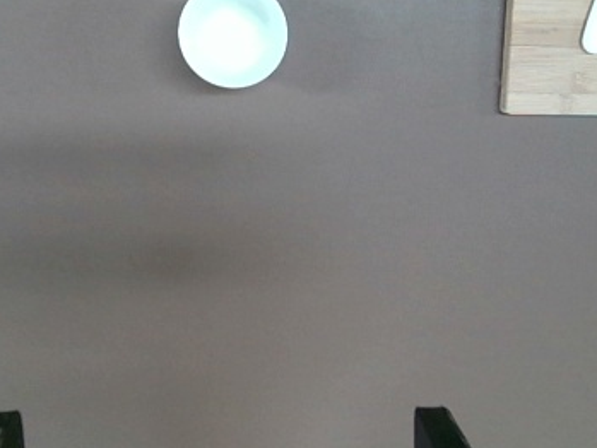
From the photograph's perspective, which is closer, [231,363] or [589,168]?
[589,168]

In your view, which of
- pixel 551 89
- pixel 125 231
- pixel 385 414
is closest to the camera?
pixel 551 89

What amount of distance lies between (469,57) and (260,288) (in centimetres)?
26.3

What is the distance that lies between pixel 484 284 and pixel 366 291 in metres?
0.102

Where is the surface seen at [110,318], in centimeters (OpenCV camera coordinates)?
(-16.9, 8.5, 59.2)

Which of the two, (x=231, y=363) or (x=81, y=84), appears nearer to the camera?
(x=81, y=84)

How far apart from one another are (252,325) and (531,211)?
0.260m

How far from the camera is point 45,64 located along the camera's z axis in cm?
53.4

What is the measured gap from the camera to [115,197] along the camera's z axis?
1.851 feet

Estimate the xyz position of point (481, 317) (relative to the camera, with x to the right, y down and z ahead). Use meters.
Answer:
(0.160, 0.081, 0.597)

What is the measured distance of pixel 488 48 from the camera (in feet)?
1.764

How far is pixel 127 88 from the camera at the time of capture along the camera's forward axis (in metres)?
0.541

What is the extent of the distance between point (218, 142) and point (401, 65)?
0.164 metres

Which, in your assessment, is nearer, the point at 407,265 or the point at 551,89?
the point at 551,89

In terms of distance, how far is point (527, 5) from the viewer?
516 millimetres

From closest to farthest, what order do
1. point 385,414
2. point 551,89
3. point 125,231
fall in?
point 551,89 < point 125,231 < point 385,414

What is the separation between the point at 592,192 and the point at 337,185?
8.45 inches

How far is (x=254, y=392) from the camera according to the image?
0.612 metres

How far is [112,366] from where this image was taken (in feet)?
1.982

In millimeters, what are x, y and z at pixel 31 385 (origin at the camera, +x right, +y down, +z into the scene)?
(-247, 149, 608)

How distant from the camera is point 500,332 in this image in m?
0.601

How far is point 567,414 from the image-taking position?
0.622 m

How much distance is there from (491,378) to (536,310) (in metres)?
0.074
